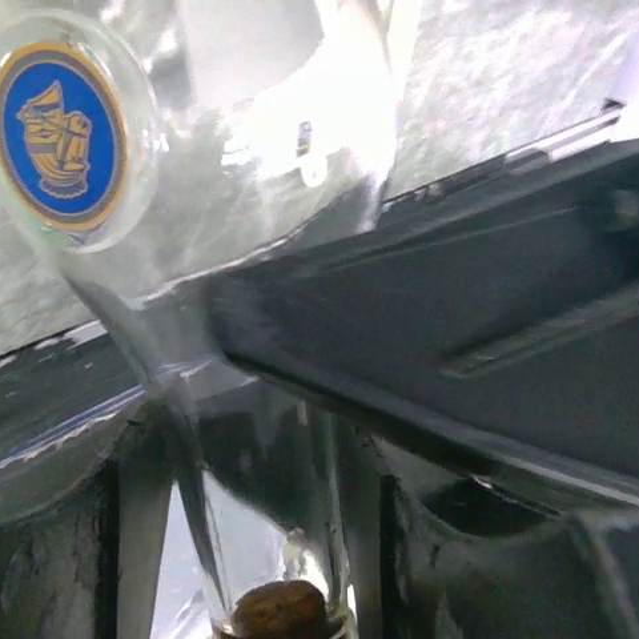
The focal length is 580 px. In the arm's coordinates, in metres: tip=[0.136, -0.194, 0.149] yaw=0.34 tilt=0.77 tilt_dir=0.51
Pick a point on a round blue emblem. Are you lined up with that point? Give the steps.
Round blue emblem: pixel (53, 129)
Going straight down, the gripper lands at: (15, 178)
Offset right in the picture ≈ -0.028 m, after correcting for the viewing angle (in raw pixels, the point is right of the landing spot)
Offset up in the picture ≈ 0.074 m
Picture right, in the arm's axes = (cos(yaw), sin(yaw)) = (cos(0.34), sin(0.34)) = (0.943, 0.333)
Picture up, in the arm's axes = (-sin(yaw), cos(yaw)) = (-0.333, 0.943)
Move = offset right * picture right + offset up * picture up = -0.028 * (0.943, 0.333) + 0.074 * (-0.333, 0.943) = (-0.051, 0.060) m
New position = tip + move = (0.136, -0.194) + (-0.051, 0.060) = (0.085, -0.134) m
Distance to move = sqrt((-0.051)^2 + 0.060^2) = 0.079 m
Lined up (within 0.02 m)? 0.079 >= 0.02, so no
